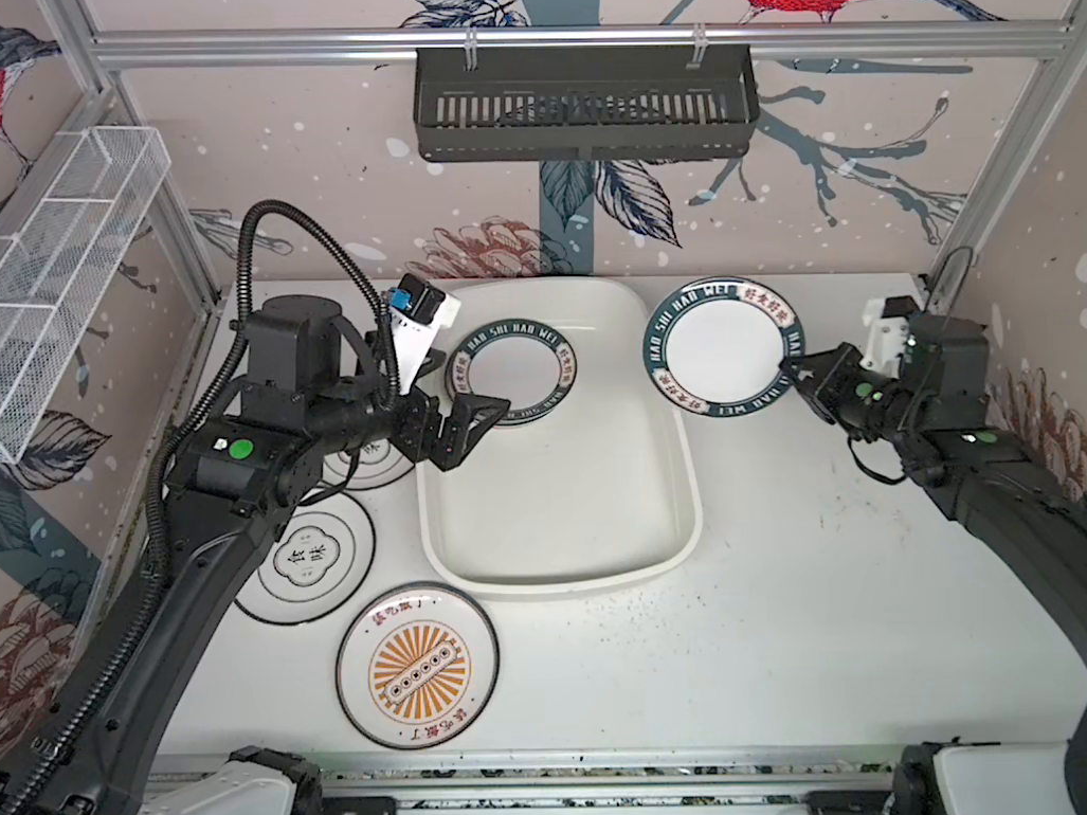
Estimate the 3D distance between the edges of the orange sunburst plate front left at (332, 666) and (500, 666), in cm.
18.5
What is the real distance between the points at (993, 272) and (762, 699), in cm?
74.6
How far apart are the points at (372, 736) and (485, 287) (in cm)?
59.3
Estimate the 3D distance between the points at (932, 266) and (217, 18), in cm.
110.8
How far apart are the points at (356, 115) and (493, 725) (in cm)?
79.1
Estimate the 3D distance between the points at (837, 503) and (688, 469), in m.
0.224
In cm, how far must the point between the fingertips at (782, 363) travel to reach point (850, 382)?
11.1
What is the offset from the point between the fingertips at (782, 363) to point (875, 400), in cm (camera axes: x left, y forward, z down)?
-4.5, -13.3, 3.3
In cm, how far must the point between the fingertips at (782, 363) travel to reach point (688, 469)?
16.7
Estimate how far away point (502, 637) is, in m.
0.870
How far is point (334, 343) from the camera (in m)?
0.570
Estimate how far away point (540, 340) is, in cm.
112.9
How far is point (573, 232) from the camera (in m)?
1.207
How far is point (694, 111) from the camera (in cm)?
94.5
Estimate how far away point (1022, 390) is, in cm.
106.7
